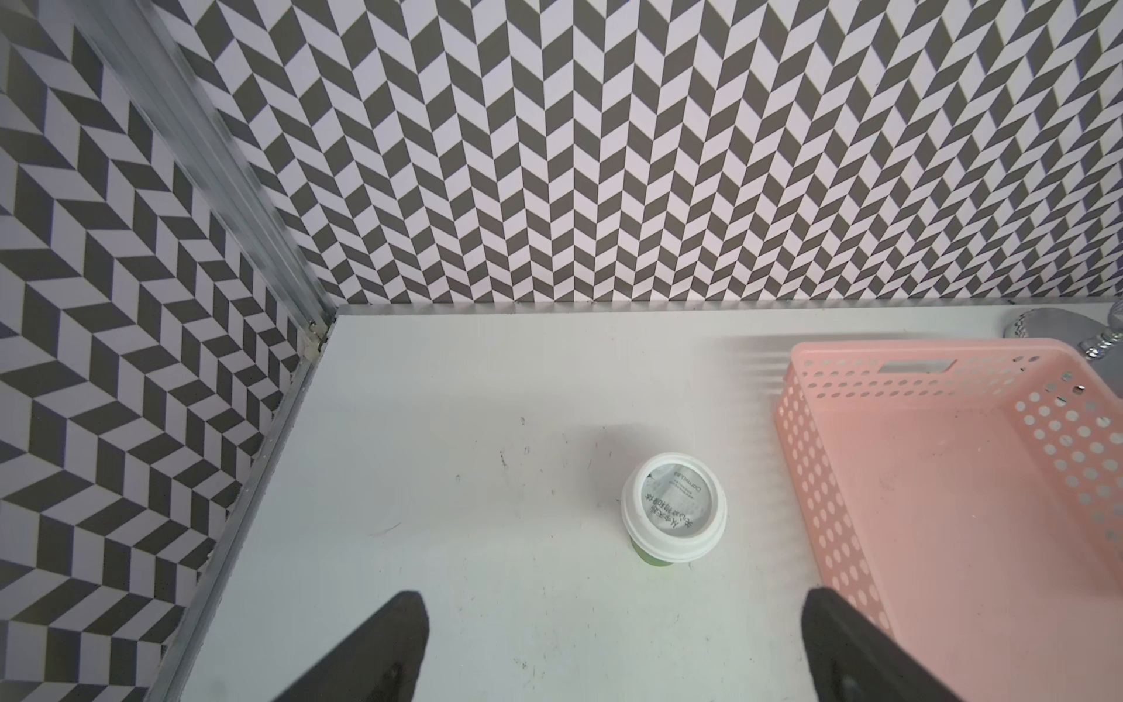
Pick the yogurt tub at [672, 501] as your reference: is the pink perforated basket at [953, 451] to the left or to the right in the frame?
Right
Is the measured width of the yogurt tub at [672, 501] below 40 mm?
No
